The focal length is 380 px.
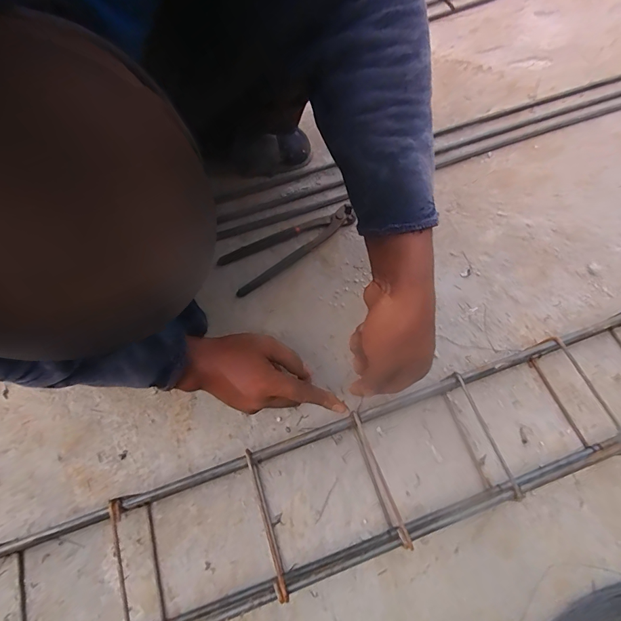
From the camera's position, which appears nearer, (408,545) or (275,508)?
(408,545)

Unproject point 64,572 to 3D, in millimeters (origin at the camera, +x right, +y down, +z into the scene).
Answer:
(-280, 297, 433)

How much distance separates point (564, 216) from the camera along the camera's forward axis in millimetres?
612

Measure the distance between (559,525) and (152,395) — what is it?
525 millimetres

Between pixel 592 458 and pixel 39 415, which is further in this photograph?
pixel 39 415

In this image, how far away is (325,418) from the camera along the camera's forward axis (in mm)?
497

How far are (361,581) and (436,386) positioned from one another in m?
0.234

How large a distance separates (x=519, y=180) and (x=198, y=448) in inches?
25.86

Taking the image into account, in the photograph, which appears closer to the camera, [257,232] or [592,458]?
[592,458]

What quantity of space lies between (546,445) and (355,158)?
42.2 centimetres

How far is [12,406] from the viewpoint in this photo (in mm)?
509

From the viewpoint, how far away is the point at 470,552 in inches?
16.98

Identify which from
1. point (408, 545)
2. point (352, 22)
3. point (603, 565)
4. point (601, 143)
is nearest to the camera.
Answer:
point (352, 22)

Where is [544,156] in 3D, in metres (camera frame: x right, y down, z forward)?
(0.409, -0.268, 0.666)

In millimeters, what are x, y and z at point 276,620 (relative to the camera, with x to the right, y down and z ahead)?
(-37, 339, 417)

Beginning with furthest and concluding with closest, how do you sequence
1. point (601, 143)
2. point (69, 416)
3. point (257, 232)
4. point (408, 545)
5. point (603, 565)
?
point (601, 143)
point (257, 232)
point (69, 416)
point (603, 565)
point (408, 545)

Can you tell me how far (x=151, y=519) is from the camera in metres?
0.453

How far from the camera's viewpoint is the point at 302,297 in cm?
56.4

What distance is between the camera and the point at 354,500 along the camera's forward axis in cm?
46.0

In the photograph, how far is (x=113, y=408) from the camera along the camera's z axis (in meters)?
0.503

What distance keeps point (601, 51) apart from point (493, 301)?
64.8 cm

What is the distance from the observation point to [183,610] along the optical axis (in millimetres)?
417
